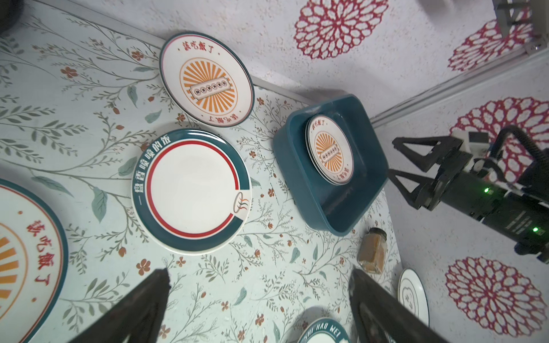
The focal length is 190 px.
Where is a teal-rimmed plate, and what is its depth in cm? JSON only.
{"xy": [191, 185], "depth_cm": 30.4}
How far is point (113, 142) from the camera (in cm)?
26.2
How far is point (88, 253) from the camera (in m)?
0.222
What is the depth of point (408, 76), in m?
0.541
